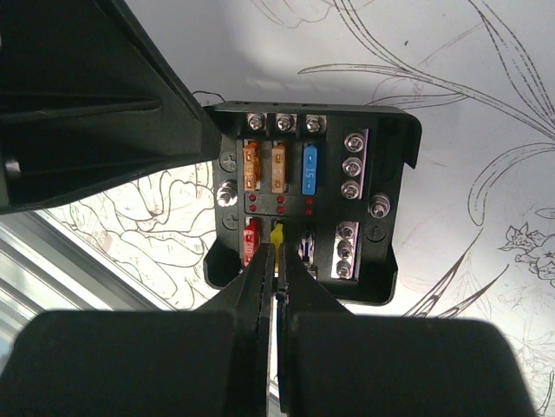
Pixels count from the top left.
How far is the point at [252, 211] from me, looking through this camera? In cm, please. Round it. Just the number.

15

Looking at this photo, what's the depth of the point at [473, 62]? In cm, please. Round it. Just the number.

14

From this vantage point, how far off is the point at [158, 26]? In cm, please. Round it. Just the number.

16

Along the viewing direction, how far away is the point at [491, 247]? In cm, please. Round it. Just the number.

17

